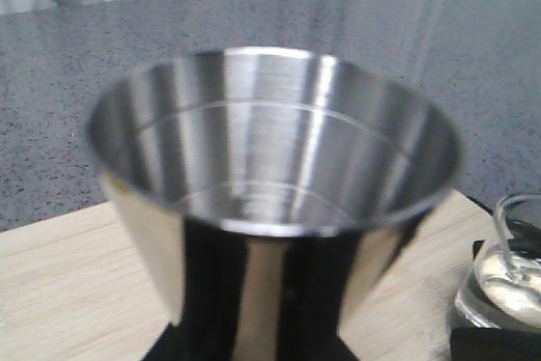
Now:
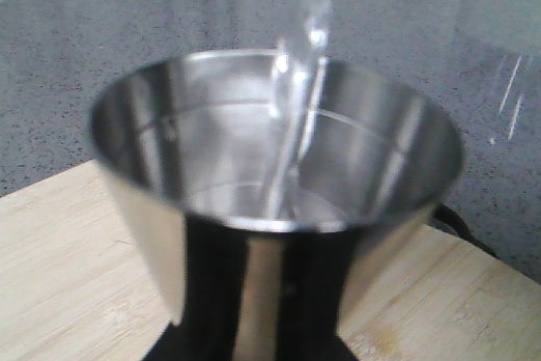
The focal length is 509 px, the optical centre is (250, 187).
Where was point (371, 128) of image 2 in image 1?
moved
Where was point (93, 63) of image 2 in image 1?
hidden
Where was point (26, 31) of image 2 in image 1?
[158, 31]
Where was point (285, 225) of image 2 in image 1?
moved
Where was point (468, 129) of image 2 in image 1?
out of view
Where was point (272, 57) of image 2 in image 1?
moved
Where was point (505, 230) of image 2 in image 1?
out of view
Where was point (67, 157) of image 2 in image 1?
hidden
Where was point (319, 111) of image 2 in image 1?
moved
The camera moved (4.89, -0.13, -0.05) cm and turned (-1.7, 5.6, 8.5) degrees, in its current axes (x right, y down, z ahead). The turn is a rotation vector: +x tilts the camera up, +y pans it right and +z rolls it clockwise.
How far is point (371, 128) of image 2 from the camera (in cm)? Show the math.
Same point in image 1: it moved, so can't triangulate
Estimated depth ~ 10.2 cm
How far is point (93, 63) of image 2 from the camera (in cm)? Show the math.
Same point in image 1: hidden, so can't triangulate
Estimated depth ~ 43.2 cm
